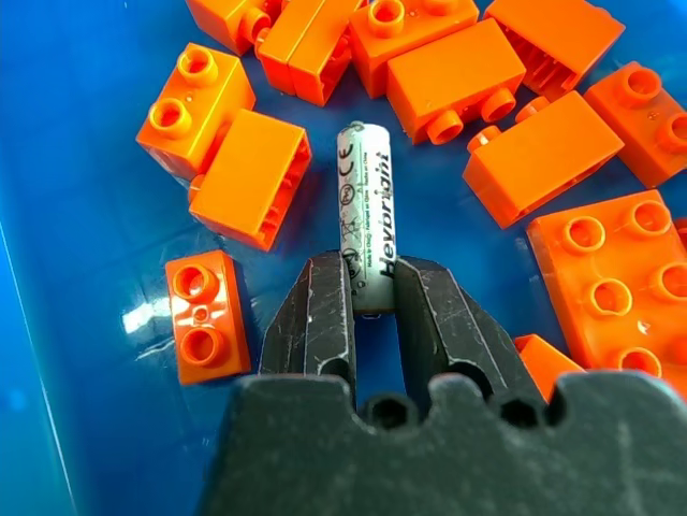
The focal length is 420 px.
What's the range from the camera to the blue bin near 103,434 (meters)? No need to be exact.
0.10 meters
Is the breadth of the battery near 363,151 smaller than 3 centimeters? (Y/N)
Y
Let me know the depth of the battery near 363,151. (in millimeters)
103 millimeters
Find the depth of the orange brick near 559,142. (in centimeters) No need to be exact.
10 centimeters
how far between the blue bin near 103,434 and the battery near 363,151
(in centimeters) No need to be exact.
9 centimeters
